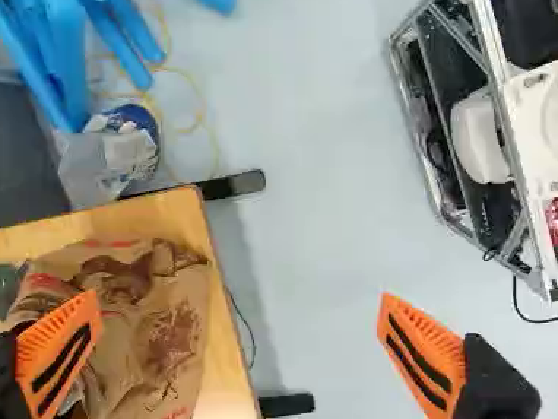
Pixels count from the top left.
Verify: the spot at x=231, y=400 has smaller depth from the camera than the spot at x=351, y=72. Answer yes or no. yes
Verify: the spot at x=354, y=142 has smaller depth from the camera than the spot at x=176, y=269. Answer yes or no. no
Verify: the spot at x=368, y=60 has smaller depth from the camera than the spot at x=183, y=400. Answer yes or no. no
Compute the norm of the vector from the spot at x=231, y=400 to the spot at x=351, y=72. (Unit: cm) 93.1
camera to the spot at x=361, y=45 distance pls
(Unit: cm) 105.4
